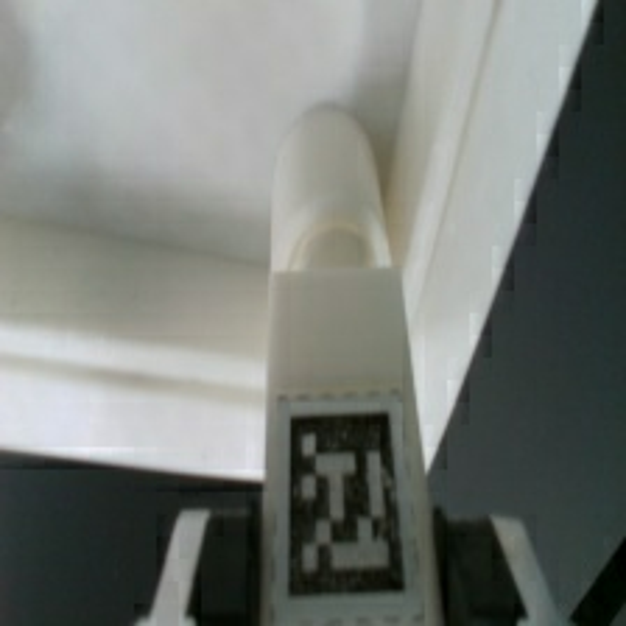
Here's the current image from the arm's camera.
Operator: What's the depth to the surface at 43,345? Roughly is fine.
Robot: 12 cm
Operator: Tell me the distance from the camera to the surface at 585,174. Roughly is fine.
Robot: 15 cm
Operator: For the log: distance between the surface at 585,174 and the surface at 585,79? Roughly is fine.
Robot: 2 cm
